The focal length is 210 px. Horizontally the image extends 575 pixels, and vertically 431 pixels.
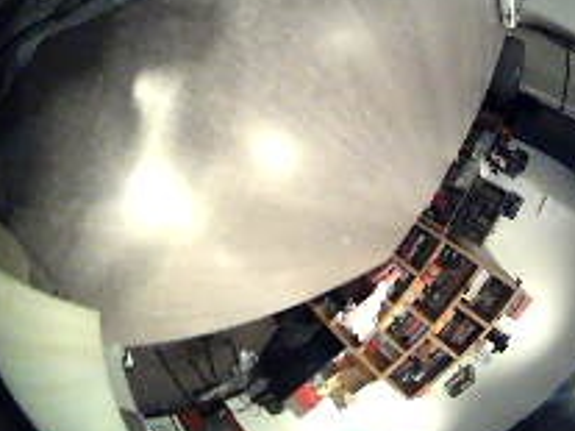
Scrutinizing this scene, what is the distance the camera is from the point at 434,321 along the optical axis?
4.906 ft

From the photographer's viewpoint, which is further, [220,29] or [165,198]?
[165,198]

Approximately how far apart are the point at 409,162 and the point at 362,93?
0.161m

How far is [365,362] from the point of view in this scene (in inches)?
72.03

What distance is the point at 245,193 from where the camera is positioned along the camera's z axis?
0.134 metres

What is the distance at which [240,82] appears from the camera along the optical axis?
0.090 metres

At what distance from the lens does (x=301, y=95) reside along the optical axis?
112 millimetres

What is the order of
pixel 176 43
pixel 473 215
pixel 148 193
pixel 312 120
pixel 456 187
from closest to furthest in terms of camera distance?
pixel 176 43
pixel 148 193
pixel 312 120
pixel 473 215
pixel 456 187

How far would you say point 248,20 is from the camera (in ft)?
0.236

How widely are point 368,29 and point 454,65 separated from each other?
20.4 cm

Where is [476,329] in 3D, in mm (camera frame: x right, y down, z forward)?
(1600, 1116, 1277)

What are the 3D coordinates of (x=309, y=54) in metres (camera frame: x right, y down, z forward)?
(0.010, -0.091, 0.097)

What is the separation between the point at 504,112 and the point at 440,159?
182.1 centimetres

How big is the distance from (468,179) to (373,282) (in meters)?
1.411

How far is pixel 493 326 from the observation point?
1081 mm

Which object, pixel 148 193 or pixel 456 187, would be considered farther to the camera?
pixel 456 187

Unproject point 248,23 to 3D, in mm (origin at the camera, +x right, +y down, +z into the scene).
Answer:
(-23, -88, 73)

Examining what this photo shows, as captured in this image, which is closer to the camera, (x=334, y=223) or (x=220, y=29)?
(x=220, y=29)

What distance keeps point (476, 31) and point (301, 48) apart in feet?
1.198

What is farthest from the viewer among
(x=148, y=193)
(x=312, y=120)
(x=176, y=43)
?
(x=312, y=120)

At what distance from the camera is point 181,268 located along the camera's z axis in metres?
0.140

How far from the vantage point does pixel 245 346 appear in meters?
2.236

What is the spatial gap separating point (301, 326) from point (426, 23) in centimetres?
213.2
